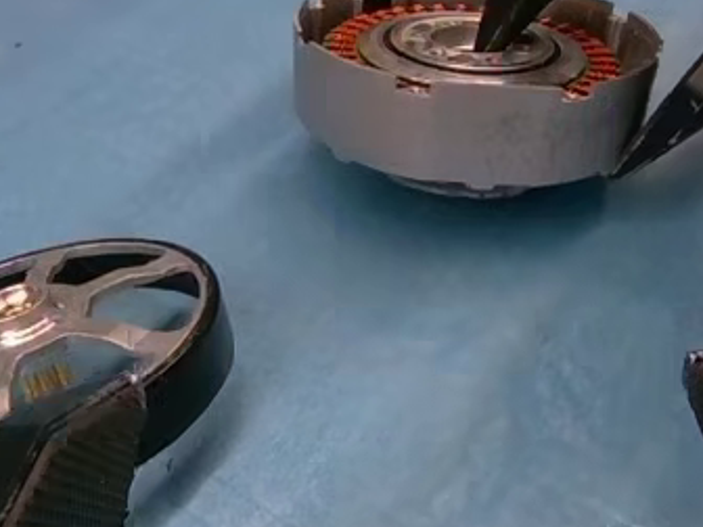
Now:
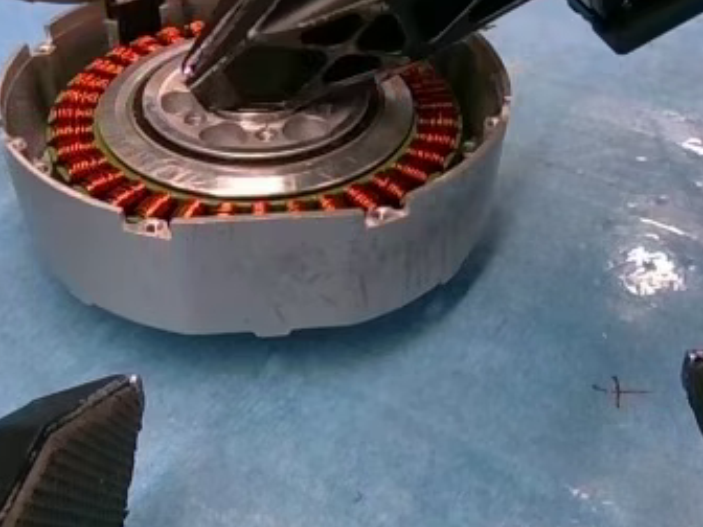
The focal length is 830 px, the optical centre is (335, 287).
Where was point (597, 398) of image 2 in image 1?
out of view
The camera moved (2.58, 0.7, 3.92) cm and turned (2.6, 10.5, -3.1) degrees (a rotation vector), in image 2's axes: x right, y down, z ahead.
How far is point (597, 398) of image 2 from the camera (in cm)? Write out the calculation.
In image 1: out of view, so can't triangulate
Estimated depth ≈ 14.8 cm
